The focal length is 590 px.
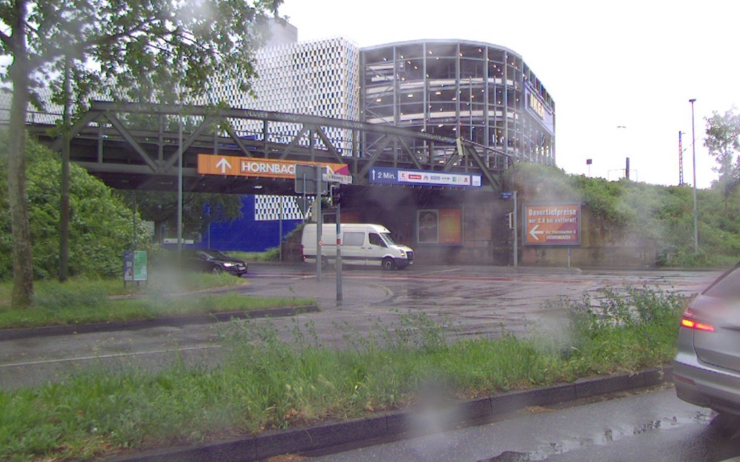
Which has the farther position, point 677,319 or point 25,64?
point 25,64

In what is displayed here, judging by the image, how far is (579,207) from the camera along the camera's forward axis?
130 feet

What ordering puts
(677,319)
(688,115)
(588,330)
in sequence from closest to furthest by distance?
1. (677,319)
2. (588,330)
3. (688,115)

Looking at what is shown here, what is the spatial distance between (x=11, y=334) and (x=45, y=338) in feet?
2.06

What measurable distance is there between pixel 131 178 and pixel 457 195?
23138mm

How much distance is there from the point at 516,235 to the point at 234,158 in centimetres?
2014

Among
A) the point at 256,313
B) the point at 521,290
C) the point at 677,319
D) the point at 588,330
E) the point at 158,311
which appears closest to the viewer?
the point at 677,319

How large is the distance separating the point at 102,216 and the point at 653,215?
3376 centimetres

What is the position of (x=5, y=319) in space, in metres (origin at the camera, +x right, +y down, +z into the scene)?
(-6.25, 1.45, 10.33)

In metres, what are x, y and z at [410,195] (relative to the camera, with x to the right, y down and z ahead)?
(3.20, -2.67, 46.63)

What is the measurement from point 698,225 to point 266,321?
35.7 metres

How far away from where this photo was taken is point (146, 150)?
105 ft

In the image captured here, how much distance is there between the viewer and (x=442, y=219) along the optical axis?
4356cm

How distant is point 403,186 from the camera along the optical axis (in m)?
43.1

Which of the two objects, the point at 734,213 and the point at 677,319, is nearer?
the point at 677,319

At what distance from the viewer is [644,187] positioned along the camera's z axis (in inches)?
1863

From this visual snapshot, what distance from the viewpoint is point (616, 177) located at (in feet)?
155

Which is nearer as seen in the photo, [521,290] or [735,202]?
[521,290]

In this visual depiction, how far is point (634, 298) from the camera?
8414mm

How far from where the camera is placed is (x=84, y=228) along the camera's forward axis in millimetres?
23420

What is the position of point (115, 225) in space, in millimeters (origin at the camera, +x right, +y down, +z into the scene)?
(-10458, -246, 24650)

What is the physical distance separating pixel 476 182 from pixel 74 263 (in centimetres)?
2721

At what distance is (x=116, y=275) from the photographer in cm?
2101
